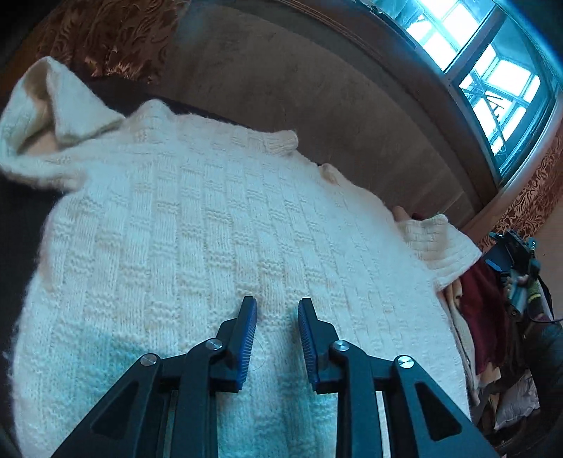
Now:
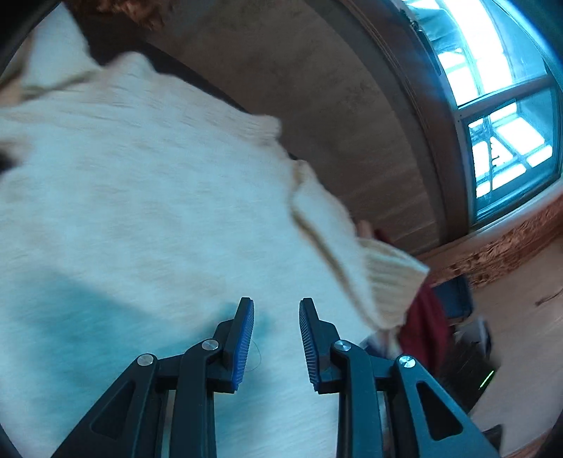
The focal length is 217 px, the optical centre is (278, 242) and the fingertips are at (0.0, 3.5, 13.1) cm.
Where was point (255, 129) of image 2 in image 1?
[277, 143]
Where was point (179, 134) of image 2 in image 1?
[214, 158]
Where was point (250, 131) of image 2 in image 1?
[272, 146]
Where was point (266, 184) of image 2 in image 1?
[303, 185]
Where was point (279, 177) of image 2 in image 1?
[312, 178]
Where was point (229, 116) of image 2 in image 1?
[251, 136]
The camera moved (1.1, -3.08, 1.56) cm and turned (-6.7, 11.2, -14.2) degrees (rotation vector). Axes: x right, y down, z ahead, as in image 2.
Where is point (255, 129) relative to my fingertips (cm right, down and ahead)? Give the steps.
Same point in image 1: (277, 143)
Lens distortion: too large to triangulate
Depth by eye: about 23.8 cm
Right of the camera: about -2.8 cm
Down from the camera: about -13.8 cm
Offset = (right, down, depth) - fingertips = (-2.8, -13.8, 23.8) - (0.0, 3.5, 13.1) = (-2.8, -17.3, 10.7) cm
Between the fingers? no
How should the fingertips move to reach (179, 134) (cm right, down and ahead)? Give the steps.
Same point in image 1: (214, 158)
Lens distortion: too large to triangulate
Depth by eye: about 15.9 cm
Right of the camera: about -8.7 cm
Down from the camera: about -9.4 cm
Offset = (right, down, depth) - fingertips = (-8.7, -9.4, 15.9) - (0.0, 3.5, 13.1) = (-8.7, -12.9, 2.8) cm
Between the fingers? no
